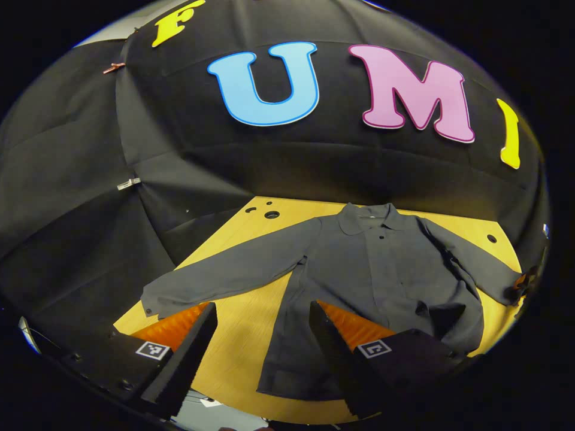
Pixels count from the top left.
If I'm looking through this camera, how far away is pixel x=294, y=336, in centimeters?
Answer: 26.5
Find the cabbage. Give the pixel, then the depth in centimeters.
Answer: Cabbage not visible.
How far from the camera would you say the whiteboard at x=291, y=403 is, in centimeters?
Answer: Whiteboard not found.
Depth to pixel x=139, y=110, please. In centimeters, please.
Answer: 51.4
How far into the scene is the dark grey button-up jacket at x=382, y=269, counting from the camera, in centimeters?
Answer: 39.1
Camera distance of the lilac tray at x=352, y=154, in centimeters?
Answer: Lilac tray not found.
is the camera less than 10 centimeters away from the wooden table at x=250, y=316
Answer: No.
